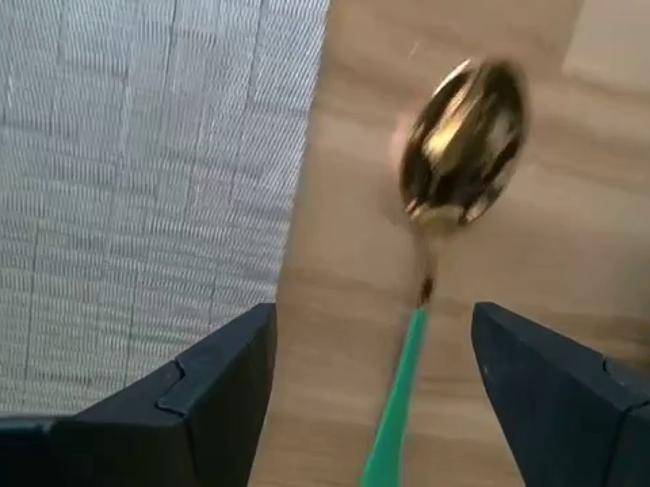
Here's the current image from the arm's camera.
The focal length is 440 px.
Which is nearer to us in this shot, the spoon located at <463, 122> or the green handle located at <394, 392>?
spoon
What's the camera's distance to the spot at <293, 26>? (Unit: millimeters) Roughly is fine. Just the number.
127
Quick sanity check: the spot at <253, 62> more than 90 millimetres out from the camera? (Y/N)
Y
Report the depth value at the spot at <435, 265>. (Unit: millimeters) Roughly is fine. Just the number.
141
I'd like the distance from the camera to the spot at <129, 260>. (Unit: millimeters) Roughly is fine. Just the number.
136
depth of the spot at <374, 195>
(Unit: millimeters) Roughly is fine. Just the number.
136
Can you tell how far the spot at <293, 117> is from the camera? (Unit: millimeters) Roughly is fine. Just the number.
131
Could you work out the distance between the spoon located at <463, 122> and the green handle located at <394, 392>? (Unit: millimeters) Roughly is fine. Just the number.
89
